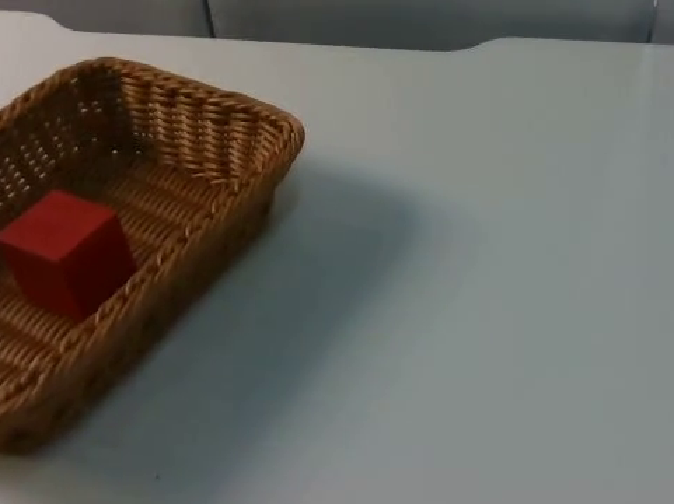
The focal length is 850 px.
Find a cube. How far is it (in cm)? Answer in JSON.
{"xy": [66, 251], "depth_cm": 49.4}
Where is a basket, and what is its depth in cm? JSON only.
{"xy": [265, 172], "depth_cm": 53.8}
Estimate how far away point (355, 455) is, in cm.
46.3
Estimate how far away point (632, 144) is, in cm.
65.0
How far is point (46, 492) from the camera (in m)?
0.453
